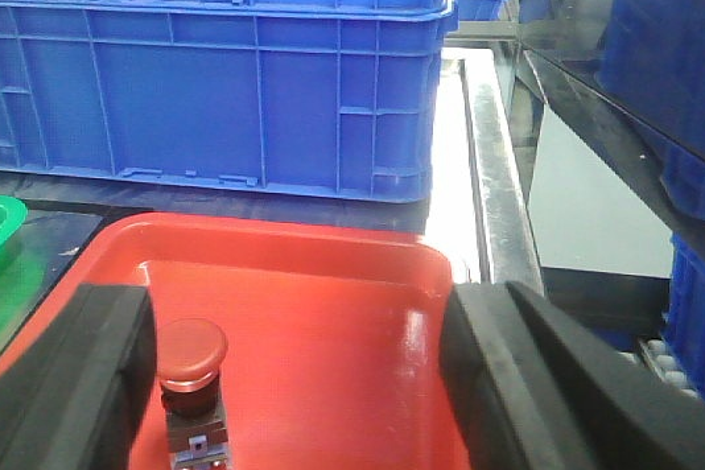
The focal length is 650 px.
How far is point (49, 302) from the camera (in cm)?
40.6
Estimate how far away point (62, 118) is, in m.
0.575
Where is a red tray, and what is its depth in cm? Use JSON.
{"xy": [329, 312], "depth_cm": 43.7}
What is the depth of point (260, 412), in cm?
36.8
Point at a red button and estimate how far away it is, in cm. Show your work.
Location: (190, 345)
Edges: (192, 318), (192, 391)
Apparent size = 391 - 318 = 73 px
Physical size ~ 3.4 cm
Depth = focal length * physical size / apparent size = 650 * 3.4 / 73 = 30.3 cm
